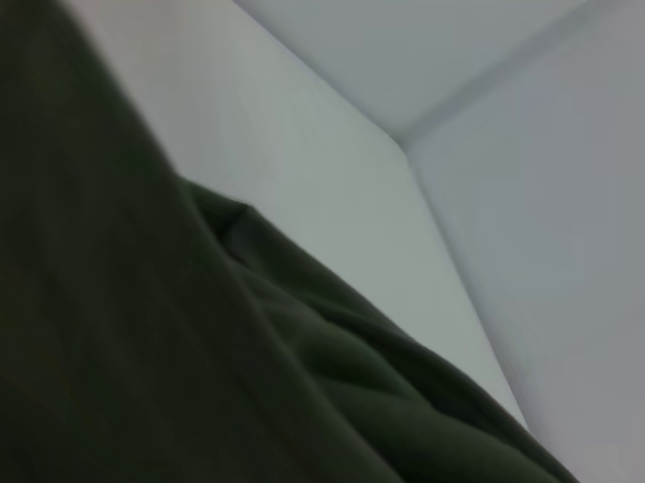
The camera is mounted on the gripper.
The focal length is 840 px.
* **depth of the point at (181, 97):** 66.8 cm
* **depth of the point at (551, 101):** 103.5 cm
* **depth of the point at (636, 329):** 87.9 cm
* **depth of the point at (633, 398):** 85.8 cm
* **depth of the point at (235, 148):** 69.8 cm
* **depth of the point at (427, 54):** 104.8 cm
